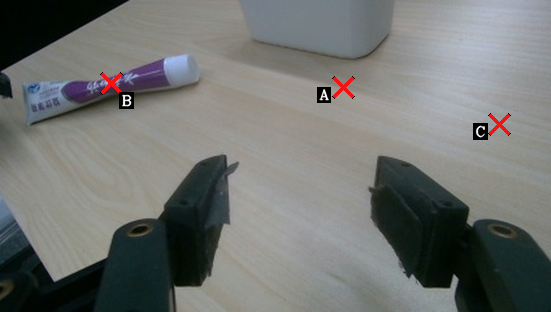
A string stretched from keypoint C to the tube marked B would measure 313 millimetres.
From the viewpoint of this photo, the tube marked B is 266 millimetres away.
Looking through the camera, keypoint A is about 228 millimetres away.
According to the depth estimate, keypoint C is 174 millimetres from the camera.
